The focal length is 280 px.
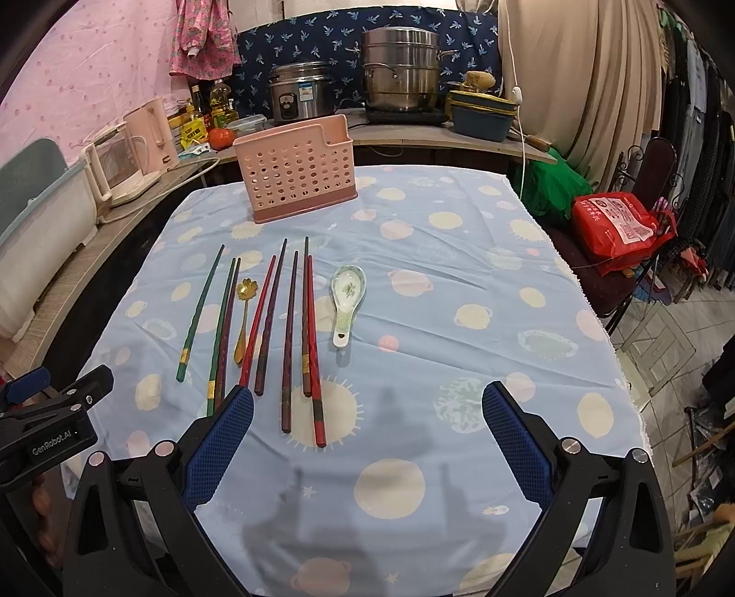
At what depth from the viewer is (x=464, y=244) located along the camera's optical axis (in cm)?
36.9

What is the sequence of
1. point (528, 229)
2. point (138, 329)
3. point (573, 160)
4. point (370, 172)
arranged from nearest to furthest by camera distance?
point (138, 329) < point (528, 229) < point (370, 172) < point (573, 160)

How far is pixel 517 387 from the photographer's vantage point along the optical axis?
0.225 meters

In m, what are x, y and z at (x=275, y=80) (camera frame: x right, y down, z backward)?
(-0.349, -0.851, -0.760)

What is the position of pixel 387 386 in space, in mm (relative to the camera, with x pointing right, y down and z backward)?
(15, 67, -237)

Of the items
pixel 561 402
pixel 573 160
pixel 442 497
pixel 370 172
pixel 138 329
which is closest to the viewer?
pixel 442 497

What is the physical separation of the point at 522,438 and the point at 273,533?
191 millimetres

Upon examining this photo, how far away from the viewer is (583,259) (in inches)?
30.30

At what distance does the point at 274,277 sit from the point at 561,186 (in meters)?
1.004

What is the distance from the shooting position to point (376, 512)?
166mm

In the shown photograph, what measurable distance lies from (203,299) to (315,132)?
11.45 inches

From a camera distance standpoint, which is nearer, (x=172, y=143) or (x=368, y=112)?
(x=172, y=143)

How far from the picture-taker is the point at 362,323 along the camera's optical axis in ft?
0.937

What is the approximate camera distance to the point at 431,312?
29.0cm

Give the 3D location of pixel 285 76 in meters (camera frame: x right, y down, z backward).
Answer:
(-0.305, -0.846, -0.745)

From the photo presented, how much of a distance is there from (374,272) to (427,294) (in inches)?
2.79

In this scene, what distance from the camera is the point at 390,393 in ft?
0.763

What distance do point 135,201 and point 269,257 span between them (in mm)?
498

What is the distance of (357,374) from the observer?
24.7cm

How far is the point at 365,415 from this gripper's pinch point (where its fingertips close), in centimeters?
10.5

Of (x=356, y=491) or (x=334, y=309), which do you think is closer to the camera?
(x=356, y=491)

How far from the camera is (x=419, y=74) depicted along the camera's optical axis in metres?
0.684

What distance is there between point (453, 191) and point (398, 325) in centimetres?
33.7

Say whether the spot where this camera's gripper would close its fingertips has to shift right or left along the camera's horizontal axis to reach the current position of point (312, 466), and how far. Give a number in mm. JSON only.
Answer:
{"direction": "left", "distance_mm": 45}

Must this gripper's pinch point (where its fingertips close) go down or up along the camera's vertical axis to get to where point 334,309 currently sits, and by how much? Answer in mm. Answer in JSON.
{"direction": "up", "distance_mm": 35}

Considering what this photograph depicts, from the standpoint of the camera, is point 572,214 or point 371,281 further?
point 572,214

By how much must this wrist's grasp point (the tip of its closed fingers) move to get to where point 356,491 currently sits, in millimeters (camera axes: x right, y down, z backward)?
(-11, 98, -49)
